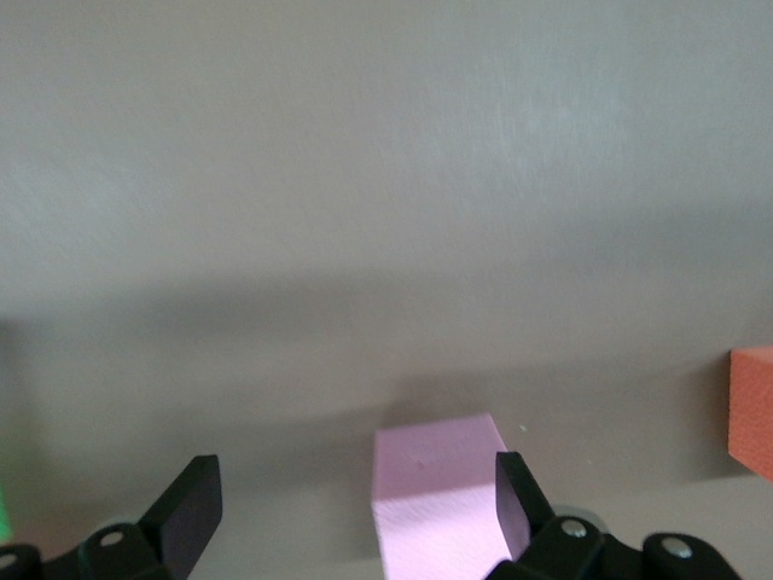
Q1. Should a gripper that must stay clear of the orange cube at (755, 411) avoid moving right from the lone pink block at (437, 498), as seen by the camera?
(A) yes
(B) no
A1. A

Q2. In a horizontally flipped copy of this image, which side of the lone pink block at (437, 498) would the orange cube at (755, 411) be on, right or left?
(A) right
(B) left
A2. B

